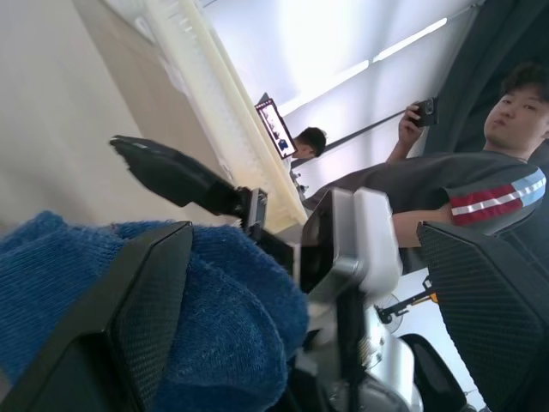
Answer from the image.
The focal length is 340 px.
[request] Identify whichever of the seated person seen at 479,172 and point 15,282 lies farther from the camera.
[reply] the seated person seen at 479,172
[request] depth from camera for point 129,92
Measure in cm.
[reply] 34.7 cm
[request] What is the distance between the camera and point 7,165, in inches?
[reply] 6.0 in
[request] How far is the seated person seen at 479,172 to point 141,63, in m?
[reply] 0.874 m
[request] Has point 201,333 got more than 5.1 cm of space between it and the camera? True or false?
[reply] true
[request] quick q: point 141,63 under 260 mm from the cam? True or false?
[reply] false
